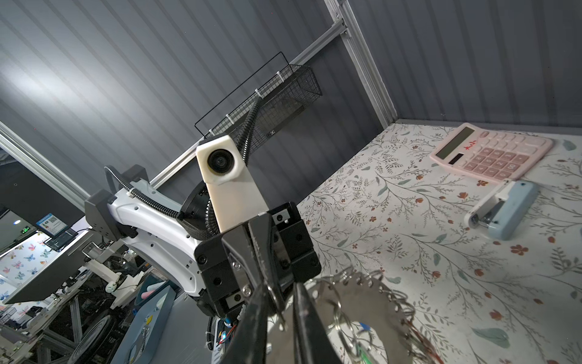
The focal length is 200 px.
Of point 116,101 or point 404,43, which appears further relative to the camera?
point 116,101

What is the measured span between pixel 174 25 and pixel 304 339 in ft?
2.563

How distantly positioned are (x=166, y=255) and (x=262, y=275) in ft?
1.289

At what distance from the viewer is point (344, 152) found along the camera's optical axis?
2.732ft

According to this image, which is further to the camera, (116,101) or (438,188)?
(116,101)

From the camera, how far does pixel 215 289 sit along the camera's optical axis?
0.576 feet

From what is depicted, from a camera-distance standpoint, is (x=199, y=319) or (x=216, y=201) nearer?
(x=216, y=201)

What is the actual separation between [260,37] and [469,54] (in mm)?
552

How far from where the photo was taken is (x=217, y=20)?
2.034 feet

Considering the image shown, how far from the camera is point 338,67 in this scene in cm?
74.0

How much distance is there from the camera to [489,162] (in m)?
0.396

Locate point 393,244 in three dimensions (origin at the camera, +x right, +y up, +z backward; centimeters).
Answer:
(23.3, -12.9, -42.0)

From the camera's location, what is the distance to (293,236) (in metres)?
0.193

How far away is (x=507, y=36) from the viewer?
0.387m

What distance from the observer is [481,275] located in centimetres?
30.0

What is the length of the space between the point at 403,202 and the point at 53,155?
1.005 metres

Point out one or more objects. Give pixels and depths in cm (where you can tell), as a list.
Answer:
- small split ring (338, 317)
- stapler (504, 214): 31.2 cm

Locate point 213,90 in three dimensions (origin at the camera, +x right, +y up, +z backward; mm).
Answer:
(-219, 266, -667)
